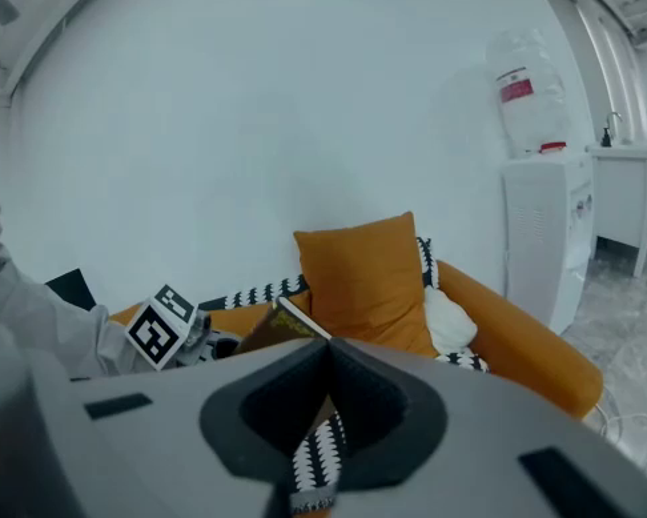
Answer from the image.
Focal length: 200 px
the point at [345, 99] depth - 53 centimetres
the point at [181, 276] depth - 73 centimetres
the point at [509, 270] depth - 76 centimetres
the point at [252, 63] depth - 46 centimetres
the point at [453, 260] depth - 75 centimetres
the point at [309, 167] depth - 61 centimetres
